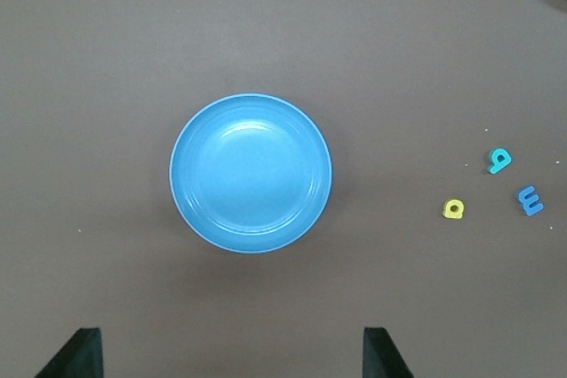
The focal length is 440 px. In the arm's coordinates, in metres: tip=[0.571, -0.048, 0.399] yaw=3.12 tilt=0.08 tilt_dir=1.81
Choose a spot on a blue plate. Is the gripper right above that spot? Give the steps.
Blue plate: at (250, 173)
Going straight down, the gripper lands at: (247, 168)
Error right in the image ≈ 0.004 m
Error up in the image ≈ -0.006 m
Image right, in the arm's axes = (cos(yaw), sin(yaw)) = (cos(3.12), sin(3.12)) = (-1.000, 0.022)
Image up, in the arm's axes = (-sin(yaw), cos(yaw)) = (-0.022, -1.000)
Move = error right · image right + error up · image up = 0.004 · (-1.000, 0.022) + (-0.006) · (-0.022, -1.000) = (-0.004, 0.006) m
Goal = tip + move = (0.571, -0.048) + (-0.004, 0.006) = (0.567, -0.042) m
Distance to move = √((-0.004)² + 0.006²) = 0.007 m
Lined up (within 0.02 m)? 0.007 < 0.02, so yes
